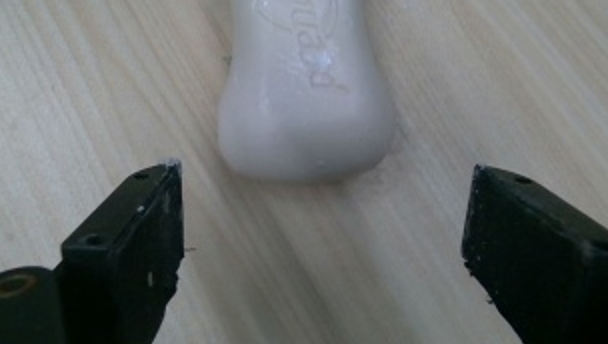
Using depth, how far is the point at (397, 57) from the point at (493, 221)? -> Roughly 80 mm.
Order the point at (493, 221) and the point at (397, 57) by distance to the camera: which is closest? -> The point at (493, 221).
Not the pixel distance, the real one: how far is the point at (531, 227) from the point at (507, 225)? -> Roughly 7 mm.
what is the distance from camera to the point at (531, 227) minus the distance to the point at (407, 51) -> Roughly -74 mm.
